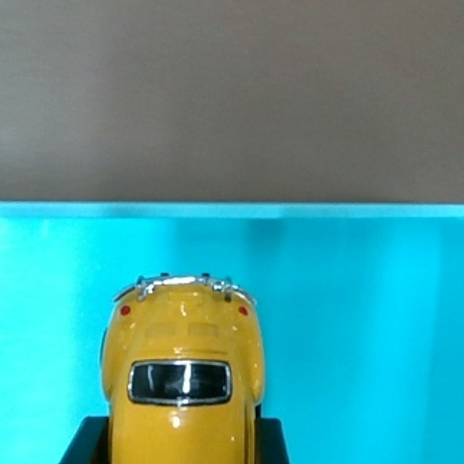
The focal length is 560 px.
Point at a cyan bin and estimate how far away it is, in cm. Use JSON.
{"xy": [443, 339], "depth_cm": 27.7}
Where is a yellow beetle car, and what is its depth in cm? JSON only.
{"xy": [184, 368], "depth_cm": 13.9}
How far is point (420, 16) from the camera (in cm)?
25.6
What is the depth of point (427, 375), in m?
0.28
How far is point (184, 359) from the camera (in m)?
0.14
